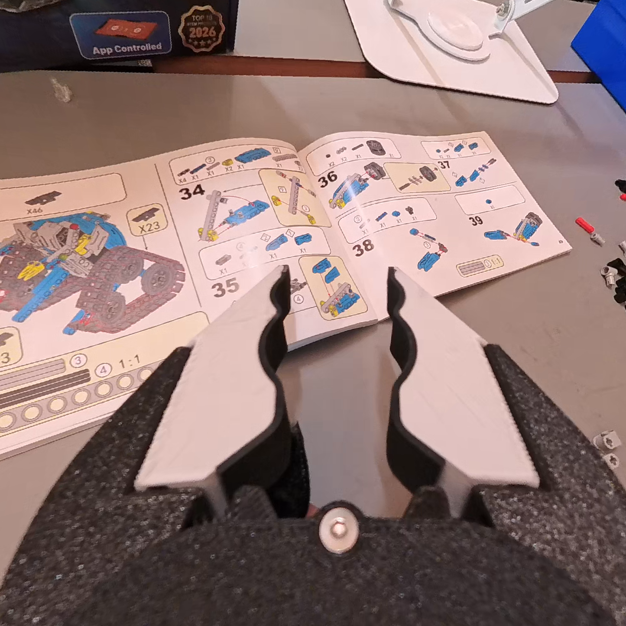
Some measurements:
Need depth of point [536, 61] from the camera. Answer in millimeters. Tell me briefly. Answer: It's 358 mm away.
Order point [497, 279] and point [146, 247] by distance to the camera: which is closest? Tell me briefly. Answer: The closer one is point [146, 247].
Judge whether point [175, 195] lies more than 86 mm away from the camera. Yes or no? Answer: Yes
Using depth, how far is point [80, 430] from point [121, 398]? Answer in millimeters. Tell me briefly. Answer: Around 18 mm.
